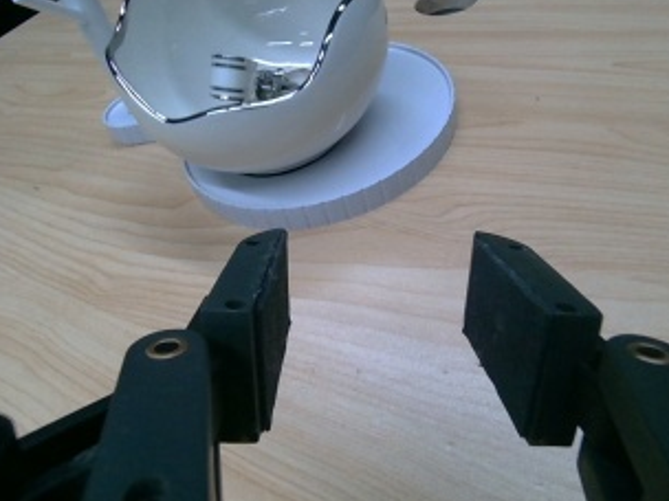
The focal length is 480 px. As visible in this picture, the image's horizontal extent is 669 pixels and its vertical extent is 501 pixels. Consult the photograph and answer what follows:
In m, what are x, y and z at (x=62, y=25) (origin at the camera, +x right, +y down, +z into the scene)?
(-0.323, -0.268, 0.569)

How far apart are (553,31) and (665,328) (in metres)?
0.225

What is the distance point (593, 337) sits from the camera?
71 millimetres

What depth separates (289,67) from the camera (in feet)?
0.920

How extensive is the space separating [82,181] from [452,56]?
0.266 metres

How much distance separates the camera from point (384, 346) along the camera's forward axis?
7.54 inches

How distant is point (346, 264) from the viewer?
22.4 centimetres

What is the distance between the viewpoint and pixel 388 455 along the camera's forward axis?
164mm

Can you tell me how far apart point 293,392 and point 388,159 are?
125mm

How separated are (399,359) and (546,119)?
16.1cm

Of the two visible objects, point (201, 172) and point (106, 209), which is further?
point (106, 209)

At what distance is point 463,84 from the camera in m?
0.297

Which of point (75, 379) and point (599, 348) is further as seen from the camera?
point (75, 379)

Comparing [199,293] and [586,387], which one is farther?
[199,293]

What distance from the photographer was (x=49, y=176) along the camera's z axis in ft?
1.129

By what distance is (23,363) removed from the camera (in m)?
0.232

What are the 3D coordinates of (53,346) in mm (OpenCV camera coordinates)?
(-137, 47, 235)

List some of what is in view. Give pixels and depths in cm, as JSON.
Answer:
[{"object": "round flat base plate", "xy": [392, 130], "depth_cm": 25.9}]
